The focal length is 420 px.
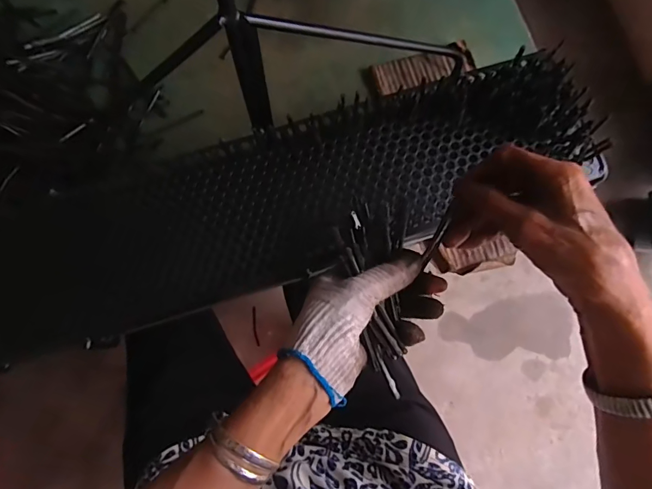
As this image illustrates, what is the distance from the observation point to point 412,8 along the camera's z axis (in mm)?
542

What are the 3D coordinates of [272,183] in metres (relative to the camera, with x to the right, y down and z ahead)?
(-0.052, -0.059, 0.401)

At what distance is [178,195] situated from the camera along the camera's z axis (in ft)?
1.309

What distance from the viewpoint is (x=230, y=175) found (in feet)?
1.306

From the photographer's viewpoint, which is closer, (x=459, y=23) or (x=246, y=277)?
(x=246, y=277)

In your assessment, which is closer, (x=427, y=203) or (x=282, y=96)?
(x=427, y=203)

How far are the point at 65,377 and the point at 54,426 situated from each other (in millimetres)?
112

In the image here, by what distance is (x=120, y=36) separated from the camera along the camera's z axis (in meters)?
0.507

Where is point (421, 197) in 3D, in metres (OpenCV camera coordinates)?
(0.089, -0.045, 0.402)

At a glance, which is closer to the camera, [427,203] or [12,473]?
[427,203]

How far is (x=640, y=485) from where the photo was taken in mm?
309

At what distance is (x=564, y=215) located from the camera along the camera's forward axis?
0.281 m

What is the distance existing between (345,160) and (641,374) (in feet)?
0.909

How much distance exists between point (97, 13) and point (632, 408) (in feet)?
2.158

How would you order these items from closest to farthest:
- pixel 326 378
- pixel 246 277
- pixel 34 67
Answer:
pixel 326 378 < pixel 246 277 < pixel 34 67

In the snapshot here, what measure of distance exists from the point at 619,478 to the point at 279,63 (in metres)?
0.519

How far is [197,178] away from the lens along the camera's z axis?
39.7 centimetres

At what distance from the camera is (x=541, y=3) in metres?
1.195

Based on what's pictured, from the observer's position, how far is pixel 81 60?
493mm

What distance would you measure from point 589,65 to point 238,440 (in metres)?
1.364

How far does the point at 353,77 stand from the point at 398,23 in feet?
0.311

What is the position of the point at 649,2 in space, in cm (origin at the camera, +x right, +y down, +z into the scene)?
(80.0, -60.1, 108.1)

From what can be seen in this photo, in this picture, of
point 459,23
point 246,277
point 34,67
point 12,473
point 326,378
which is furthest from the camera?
point 12,473
